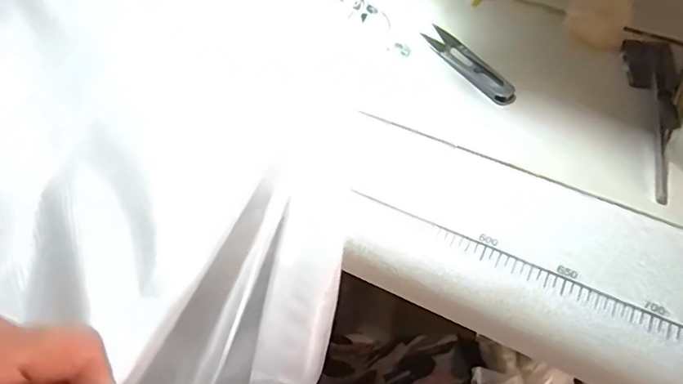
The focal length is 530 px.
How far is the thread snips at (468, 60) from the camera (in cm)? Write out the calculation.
Opposite edges: (422, 33), (509, 104)
Physical size ≈ 8.9 cm
Apparent size = √((509 − 422)² + (104 − 33)²) = 112 px
Distance from the camera = focal length × physical size ÷ apparent size = 530 × 8.9 ÷ 112 = 42.1 cm
